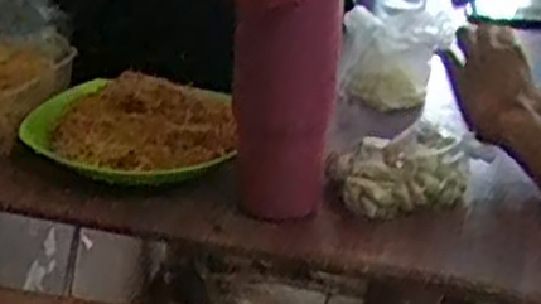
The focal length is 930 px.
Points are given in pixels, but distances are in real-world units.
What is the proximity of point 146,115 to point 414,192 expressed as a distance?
0.27 m

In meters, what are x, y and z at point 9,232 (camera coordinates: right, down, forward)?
(-0.251, 0.077, 0.880)

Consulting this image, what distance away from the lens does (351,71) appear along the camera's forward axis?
109.0 centimetres

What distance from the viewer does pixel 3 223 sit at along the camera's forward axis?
0.88 m

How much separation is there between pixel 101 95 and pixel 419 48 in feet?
1.22

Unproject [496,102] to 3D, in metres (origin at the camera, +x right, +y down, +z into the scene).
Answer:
(0.240, -0.052, 0.996)

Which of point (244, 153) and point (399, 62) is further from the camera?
point (399, 62)

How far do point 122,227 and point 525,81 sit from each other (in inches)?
16.65

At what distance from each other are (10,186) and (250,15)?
1.000ft

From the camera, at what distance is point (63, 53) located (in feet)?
3.23

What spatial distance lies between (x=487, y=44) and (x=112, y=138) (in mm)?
423

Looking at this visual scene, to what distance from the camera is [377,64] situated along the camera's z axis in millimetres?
1050

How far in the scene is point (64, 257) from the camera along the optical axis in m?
0.87

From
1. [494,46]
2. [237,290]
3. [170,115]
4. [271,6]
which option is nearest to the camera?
[271,6]

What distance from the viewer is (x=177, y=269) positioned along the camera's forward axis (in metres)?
0.84

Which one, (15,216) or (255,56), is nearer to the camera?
(255,56)

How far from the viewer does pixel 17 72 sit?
937 mm

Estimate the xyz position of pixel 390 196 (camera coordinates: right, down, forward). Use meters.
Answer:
(0.105, 0.039, 0.814)

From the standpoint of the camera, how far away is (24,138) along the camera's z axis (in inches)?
33.88

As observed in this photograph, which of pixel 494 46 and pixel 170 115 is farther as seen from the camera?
pixel 494 46

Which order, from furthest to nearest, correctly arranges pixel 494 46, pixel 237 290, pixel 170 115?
pixel 494 46, pixel 170 115, pixel 237 290

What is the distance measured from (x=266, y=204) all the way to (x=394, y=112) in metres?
0.29

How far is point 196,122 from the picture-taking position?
86.6 cm
